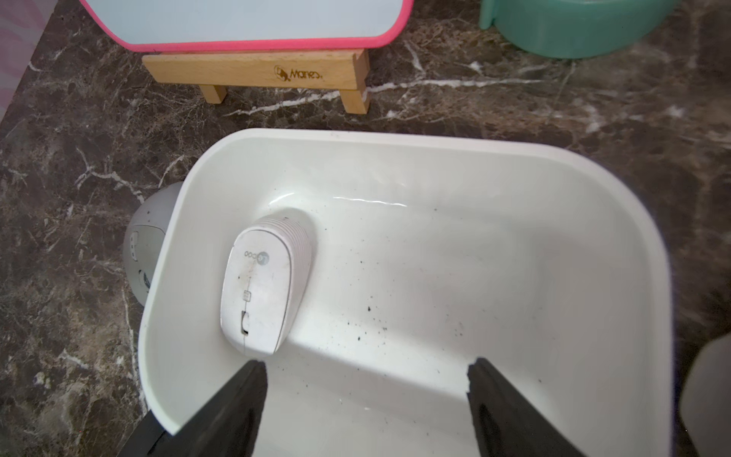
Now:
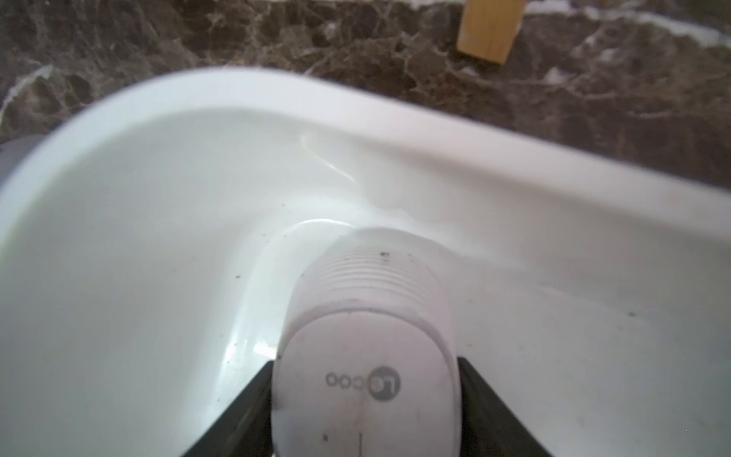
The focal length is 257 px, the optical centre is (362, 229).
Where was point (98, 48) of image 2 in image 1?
[202, 144]
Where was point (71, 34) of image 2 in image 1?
[192, 140]
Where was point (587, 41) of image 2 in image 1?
[403, 96]
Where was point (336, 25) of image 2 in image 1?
[297, 114]
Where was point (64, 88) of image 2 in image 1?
[188, 163]
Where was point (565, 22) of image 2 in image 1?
[393, 91]
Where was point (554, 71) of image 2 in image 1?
[390, 112]
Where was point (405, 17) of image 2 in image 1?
[326, 104]
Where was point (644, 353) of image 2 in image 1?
[446, 228]
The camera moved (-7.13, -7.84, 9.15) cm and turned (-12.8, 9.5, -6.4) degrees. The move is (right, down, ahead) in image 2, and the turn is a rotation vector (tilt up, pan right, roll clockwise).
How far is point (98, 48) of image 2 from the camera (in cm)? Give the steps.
In image 1: (202, 144)
Lens distortion: small, but non-square pixels can throw off triangulation
Depth by eye ≈ 11.6 cm
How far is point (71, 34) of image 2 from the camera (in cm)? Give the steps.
In image 1: (192, 140)
Lens distortion: small, but non-square pixels can throw off triangulation
Depth by eye ≈ 11.7 cm
